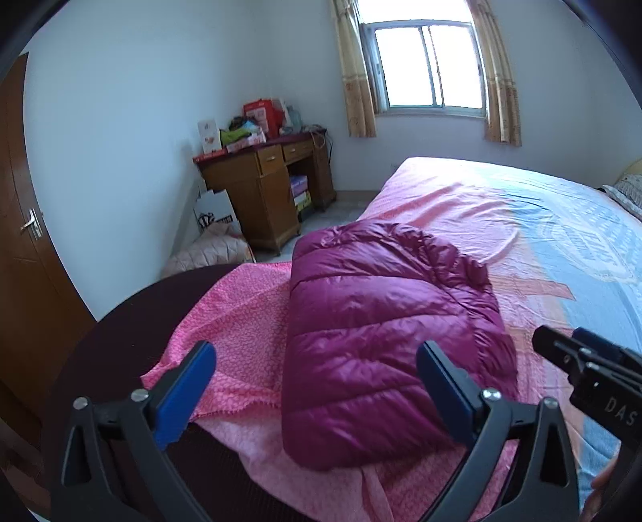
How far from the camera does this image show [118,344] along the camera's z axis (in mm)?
300

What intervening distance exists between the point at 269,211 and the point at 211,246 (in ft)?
1.415

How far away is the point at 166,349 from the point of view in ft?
0.918

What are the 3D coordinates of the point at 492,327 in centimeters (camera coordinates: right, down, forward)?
(15.4, 4.7, 16.3)

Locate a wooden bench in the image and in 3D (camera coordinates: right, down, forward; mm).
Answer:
(261, 189), at (-309, -509, 1432)

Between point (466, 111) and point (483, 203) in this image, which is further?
point (466, 111)

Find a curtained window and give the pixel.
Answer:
[429, 68]

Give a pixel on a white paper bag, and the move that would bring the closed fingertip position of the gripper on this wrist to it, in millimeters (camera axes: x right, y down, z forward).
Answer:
(215, 209), offset (-668, -468, 1441)

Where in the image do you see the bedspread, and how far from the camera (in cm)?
(462,209), 50.4 cm

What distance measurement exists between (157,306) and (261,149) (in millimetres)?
1269

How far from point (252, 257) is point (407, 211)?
1188 millimetres

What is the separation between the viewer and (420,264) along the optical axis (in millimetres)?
249

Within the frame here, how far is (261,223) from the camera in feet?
5.201

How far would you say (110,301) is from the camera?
3.531 ft

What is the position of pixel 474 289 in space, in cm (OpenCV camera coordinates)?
(17.8, 2.0, 22.5)

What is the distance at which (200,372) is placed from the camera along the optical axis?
88mm

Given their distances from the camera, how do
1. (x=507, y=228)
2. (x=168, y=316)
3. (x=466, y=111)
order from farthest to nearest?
(x=466, y=111), (x=507, y=228), (x=168, y=316)

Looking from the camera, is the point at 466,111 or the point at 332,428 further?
the point at 466,111

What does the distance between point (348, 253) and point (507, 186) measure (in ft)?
2.826

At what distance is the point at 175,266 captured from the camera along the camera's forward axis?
4.325 feet

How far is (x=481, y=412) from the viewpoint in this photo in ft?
0.176

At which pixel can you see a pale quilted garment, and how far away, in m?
(209, 253), 1.359 m
